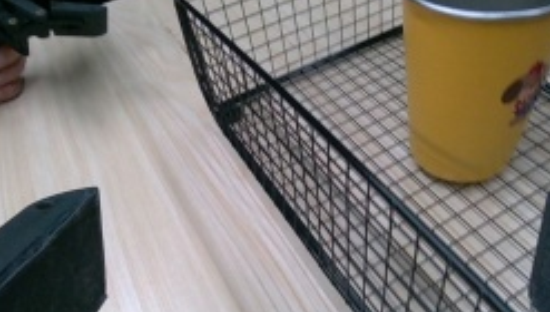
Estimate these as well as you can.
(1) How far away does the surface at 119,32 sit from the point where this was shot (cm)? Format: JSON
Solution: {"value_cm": 49.9}
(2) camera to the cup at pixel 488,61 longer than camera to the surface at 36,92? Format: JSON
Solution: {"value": false}
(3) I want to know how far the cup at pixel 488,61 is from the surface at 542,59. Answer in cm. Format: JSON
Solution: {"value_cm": 2.7}
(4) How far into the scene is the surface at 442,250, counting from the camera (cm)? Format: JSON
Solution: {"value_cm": 14.1}
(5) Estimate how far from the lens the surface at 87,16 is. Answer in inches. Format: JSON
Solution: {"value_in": 14.3}
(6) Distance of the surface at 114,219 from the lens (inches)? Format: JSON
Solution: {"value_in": 12.2}
